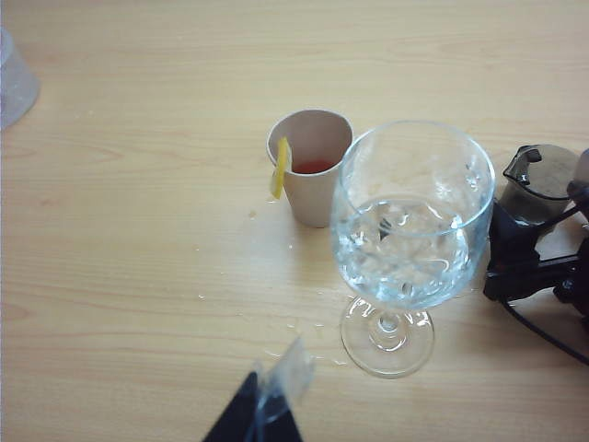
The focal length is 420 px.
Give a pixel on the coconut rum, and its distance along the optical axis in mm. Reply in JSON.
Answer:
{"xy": [405, 253], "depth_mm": 199}

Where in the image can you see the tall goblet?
(409, 231)

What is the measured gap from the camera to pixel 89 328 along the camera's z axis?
0.372 m

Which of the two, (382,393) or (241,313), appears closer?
(382,393)

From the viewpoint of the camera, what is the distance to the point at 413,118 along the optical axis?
1.557ft

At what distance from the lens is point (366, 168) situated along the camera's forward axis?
20.0 centimetres

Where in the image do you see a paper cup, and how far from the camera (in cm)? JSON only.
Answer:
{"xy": [313, 176], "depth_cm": 32.4}

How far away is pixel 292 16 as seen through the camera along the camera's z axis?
24.24 inches

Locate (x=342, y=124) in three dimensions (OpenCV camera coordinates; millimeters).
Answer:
(34, -83, 355)

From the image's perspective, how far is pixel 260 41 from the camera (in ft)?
1.934

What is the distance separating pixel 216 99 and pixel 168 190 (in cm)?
14.7

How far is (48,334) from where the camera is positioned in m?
0.373

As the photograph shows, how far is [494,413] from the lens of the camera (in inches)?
11.88

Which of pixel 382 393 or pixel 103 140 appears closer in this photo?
pixel 382 393

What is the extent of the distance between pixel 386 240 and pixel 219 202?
0.273 meters

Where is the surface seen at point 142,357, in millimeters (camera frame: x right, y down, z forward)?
(-134, 114, 353)

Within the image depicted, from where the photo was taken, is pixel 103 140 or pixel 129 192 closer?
pixel 129 192

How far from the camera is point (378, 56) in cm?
54.2

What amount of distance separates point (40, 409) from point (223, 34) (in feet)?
1.679
